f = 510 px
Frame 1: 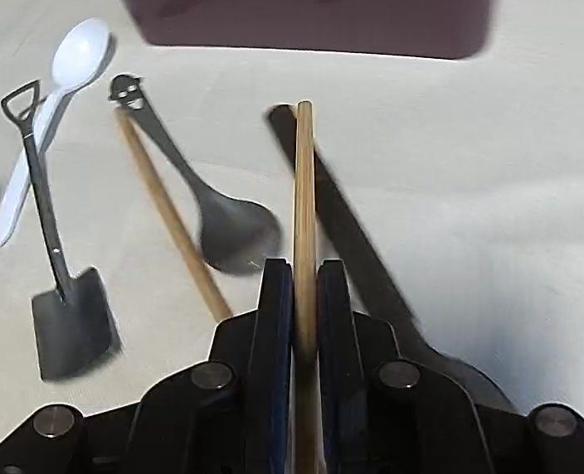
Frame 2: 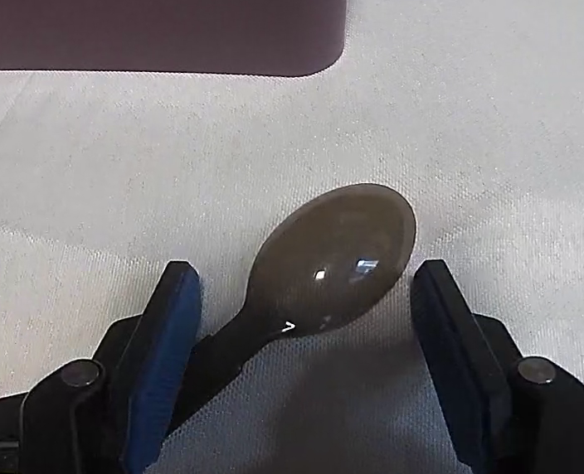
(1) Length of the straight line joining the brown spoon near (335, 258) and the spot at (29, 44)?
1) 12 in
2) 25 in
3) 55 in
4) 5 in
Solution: 4)
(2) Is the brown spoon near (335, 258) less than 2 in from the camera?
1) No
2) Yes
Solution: 1)
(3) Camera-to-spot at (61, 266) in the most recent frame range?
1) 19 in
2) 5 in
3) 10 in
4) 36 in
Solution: 2)
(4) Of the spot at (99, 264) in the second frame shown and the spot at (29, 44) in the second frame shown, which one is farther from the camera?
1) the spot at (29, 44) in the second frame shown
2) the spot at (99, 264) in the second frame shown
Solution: 1)
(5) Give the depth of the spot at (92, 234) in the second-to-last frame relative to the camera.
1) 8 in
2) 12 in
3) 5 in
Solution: 1)
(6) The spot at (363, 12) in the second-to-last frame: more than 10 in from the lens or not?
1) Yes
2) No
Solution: 2)
